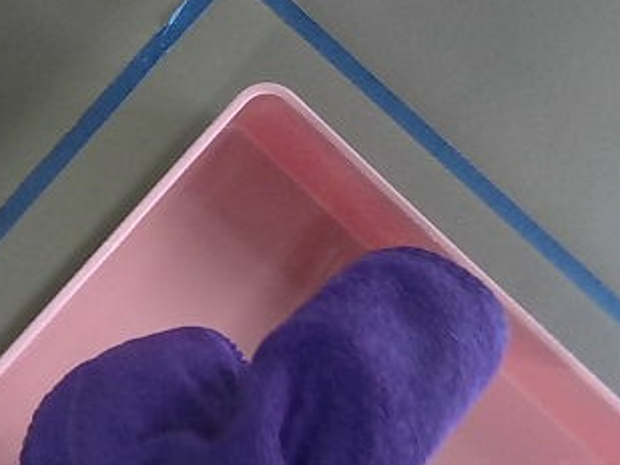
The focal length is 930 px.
**Question:** How far is the spot at pixel [386, 121] from me, looking through this camera? Reply in plain English.
**Answer:** The depth of the spot at pixel [386, 121] is 0.463 meters.

**Question:** What's the camera's distance to the spot at pixel [446, 201]? Reply in plain English.
**Answer:** The distance between the lens and the spot at pixel [446, 201] is 0.474 meters.

**Question:** Quick one: depth of the spot at pixel [91, 111]? Reply in plain English.
**Answer:** The z-distance from the camera to the spot at pixel [91, 111] is 0.429 meters.

**Question:** Distance from camera to the spot at pixel [17, 387] minus distance to the spot at pixel [422, 265]: what is it? Reply in plain English.
**Answer:** How much farther the spot at pixel [17, 387] is than the spot at pixel [422, 265] from the camera: 0.213 meters.

**Question:** how far between the spot at pixel [91, 111] and the spot at pixel [17, 387]
Reply in plain English.
**Answer:** The direct distance between the spot at pixel [91, 111] and the spot at pixel [17, 387] works out to 0.133 meters.

